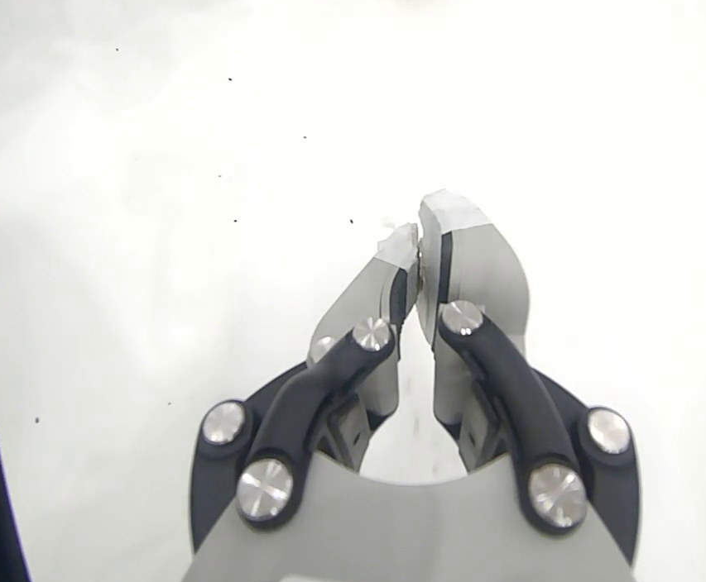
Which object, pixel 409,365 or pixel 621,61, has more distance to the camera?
Pixel 621,61, I'd say.

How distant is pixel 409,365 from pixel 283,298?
It's about 6.4 cm.

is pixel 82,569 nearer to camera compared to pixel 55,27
Yes

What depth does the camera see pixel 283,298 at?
18.5 cm or so.

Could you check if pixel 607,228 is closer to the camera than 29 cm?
Yes

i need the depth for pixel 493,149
Estimated at 20.5 cm.

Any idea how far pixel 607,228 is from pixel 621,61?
My estimate is 12.9 cm.

